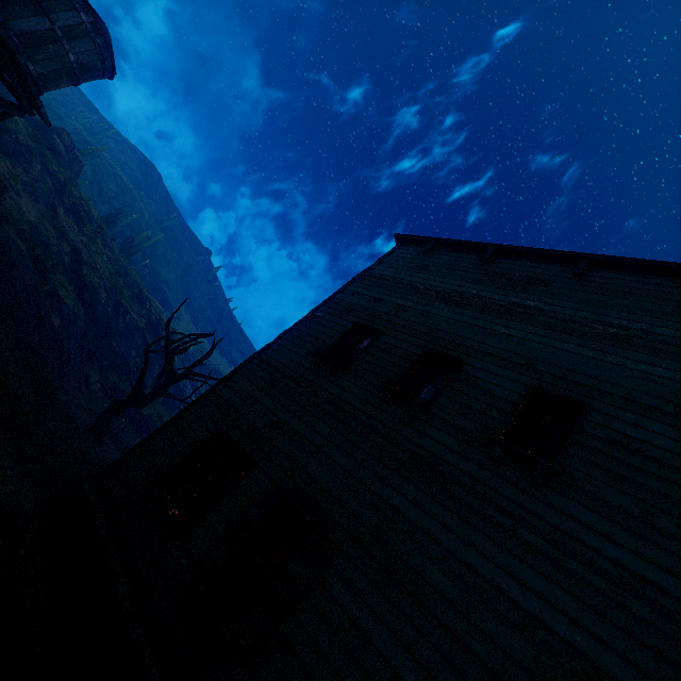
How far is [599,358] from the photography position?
5.68 metres

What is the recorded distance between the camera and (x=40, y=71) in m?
10.8

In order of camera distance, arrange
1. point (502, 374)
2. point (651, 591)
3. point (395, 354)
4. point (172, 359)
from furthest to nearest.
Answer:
point (172, 359) → point (395, 354) → point (502, 374) → point (651, 591)

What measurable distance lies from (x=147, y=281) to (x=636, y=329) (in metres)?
58.9

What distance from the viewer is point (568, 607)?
138 inches

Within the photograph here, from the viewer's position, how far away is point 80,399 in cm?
1650

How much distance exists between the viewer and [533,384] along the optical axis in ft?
18.3

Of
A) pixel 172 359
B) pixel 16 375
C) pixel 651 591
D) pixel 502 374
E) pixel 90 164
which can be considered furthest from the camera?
pixel 90 164

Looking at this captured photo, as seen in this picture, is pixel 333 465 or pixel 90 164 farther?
pixel 90 164

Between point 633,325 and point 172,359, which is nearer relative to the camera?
point 633,325

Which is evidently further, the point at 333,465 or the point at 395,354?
the point at 395,354

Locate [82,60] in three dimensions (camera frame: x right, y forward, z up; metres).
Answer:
(-8.58, 11.33, 9.33)

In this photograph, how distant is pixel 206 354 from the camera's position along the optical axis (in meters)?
15.5

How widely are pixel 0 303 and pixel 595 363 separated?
1545cm

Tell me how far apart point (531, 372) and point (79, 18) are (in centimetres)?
1657

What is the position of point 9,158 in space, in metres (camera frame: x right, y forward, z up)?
(-19.29, 19.81, 10.62)

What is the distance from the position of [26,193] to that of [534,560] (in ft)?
91.3

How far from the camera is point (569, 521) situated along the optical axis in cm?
405

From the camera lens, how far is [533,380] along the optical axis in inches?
225

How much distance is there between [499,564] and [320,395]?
3894mm

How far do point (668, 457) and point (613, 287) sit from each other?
3848mm

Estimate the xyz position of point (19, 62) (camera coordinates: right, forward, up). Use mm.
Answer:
(-9267, 9836, 8038)

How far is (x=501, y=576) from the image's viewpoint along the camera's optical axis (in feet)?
12.6
